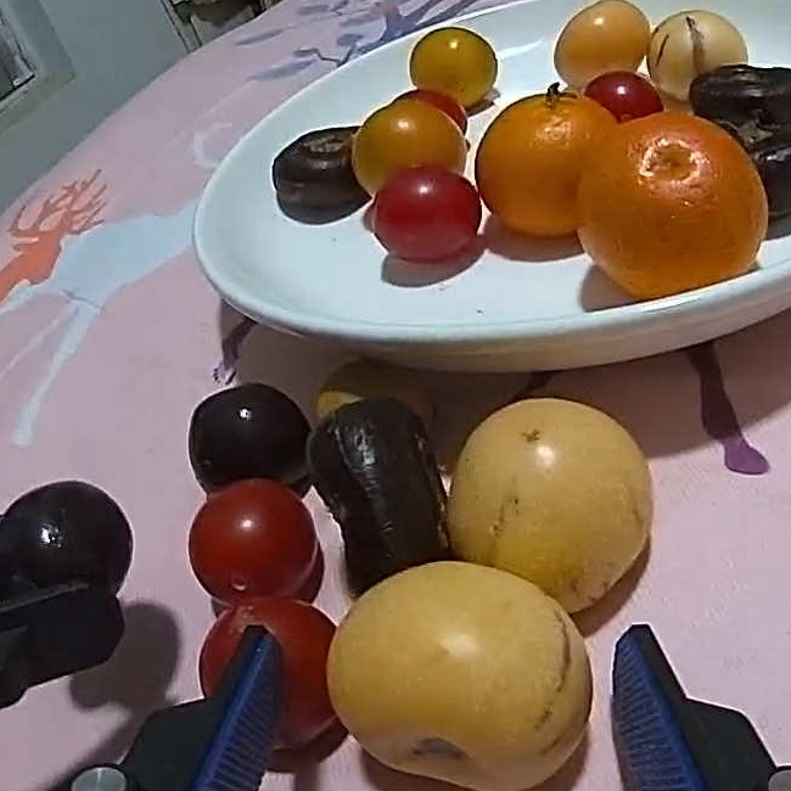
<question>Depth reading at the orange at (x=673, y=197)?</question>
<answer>Roughly 15.5 centimeters.</answer>
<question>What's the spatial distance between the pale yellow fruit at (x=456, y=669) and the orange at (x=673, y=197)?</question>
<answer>Roughly 11.2 centimeters in a straight line.</answer>
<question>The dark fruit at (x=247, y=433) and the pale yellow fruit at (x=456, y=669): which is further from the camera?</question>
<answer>The more distant is the dark fruit.</answer>
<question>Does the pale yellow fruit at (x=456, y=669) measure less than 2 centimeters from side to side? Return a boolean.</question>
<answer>False</answer>
